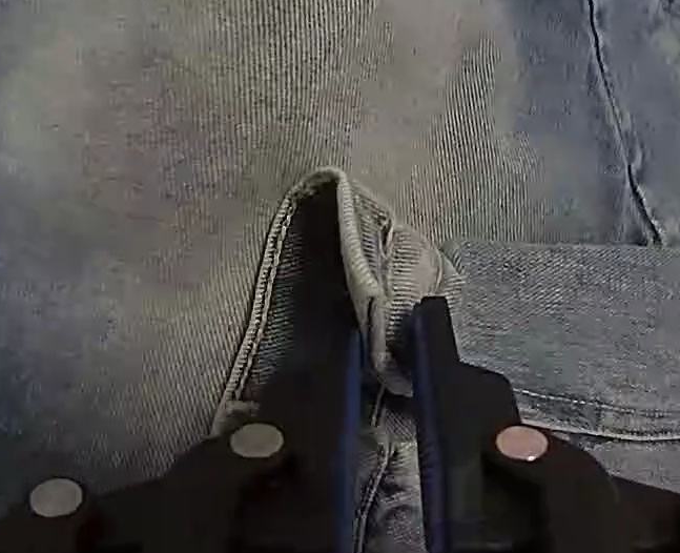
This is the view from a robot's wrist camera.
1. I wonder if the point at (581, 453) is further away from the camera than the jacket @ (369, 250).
no
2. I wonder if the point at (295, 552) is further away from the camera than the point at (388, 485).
no
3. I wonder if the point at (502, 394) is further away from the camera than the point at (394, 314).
no
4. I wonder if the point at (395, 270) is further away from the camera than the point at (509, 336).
no
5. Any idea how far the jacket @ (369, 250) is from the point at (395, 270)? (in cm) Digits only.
0.8
